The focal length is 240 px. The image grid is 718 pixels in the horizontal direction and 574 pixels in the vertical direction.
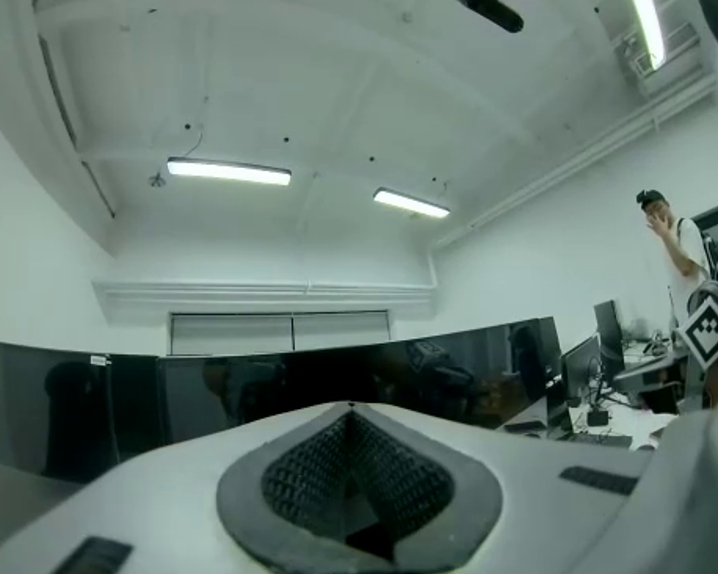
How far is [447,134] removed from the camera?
100.20 inches

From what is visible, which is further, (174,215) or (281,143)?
(174,215)

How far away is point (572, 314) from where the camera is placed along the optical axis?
2556 millimetres

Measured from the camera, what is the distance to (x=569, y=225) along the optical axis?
101.82 inches

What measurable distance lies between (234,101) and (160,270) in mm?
2329

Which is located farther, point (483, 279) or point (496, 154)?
point (483, 279)

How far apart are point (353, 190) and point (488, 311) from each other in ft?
9.51

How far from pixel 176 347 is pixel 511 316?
5.05 m

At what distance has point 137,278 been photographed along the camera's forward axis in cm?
245.4

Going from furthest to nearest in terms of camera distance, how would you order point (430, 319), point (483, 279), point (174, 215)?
point (430, 319) > point (483, 279) > point (174, 215)

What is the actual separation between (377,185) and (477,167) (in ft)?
5.20

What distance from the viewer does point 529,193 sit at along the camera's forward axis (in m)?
2.89

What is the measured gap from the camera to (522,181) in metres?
3.08

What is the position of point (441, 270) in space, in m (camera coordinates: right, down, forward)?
(1.620, -0.326, 4.516)

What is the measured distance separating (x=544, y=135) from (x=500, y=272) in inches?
84.59

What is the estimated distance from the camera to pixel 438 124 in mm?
2410

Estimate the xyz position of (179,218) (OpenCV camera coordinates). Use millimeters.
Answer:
(-2592, -998, 2857)

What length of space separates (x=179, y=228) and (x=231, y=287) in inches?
49.76

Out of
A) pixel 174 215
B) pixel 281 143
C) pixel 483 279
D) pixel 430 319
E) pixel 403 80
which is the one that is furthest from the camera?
pixel 430 319

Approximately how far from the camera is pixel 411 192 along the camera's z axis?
3.54 metres

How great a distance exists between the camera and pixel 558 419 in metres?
0.63

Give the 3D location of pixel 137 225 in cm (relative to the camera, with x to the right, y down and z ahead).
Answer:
(-316.1, -89.8, 256.3)
